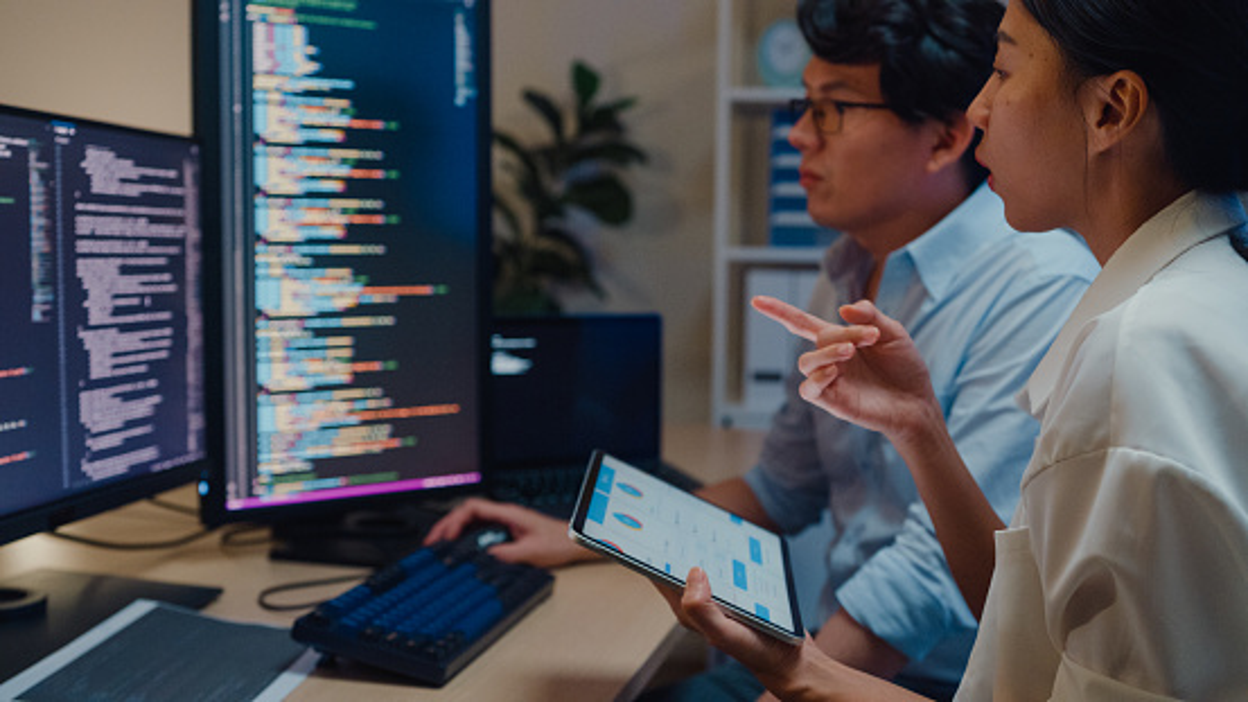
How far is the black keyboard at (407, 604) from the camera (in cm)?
106.7
